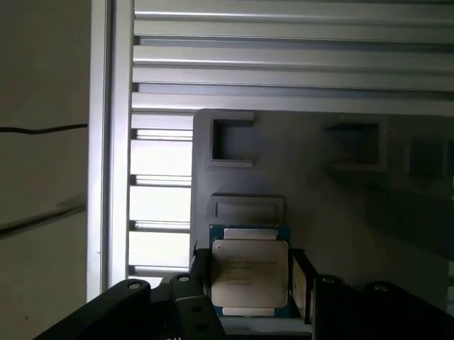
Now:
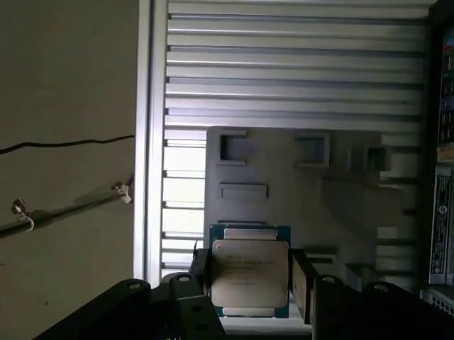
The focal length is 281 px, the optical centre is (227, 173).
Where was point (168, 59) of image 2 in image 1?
[137, 11]
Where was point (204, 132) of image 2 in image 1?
[190, 117]
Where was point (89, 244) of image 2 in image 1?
[75, 252]
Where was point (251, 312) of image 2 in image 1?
moved
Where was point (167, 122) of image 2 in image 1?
[135, 104]
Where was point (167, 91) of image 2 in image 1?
[136, 58]
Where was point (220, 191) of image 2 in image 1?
[214, 207]
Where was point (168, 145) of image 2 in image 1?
[137, 138]
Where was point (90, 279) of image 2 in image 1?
[77, 291]
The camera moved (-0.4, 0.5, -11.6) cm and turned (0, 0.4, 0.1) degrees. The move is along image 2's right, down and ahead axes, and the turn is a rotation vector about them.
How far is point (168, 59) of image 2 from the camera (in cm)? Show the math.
In image 1: (137, 11)
Lens distortion: small
Corrected for the turn = (137, 11) rotated by (0, -0.4, -0.1) degrees = (135, 11)
Parallax in y = 11 - 59 = -48 px
Pixels from centre = 11 - 173 = -162 px
Depth = (focal length * move down - pixels from centre * move ahead) / parallax = (281 * 0.5 - (-162) * (-11.6)) / (-48) = (140.5 - 1879.2) / (-48) = -1738.7 / (-48) = 36.2 cm
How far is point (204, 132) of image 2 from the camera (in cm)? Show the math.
In image 1: (190, 117)
Lens distortion: small
Corrected for the turn = (190, 117) rotated by (0, -0.4, -0.1) degrees = (188, 117)
Parallax in x = 188 - 204 = -16 px
Pixels from centre = 188 - 227 = -39 px
Depth = (focal length * move right - pixels from centre * move ahead) / parallax = (281 * (-0.4) - (-39) * (-11.6)) / (-16) = (-112.4 - 452.4) / (-16) = -564.8 / (-16) = 35.3 cm
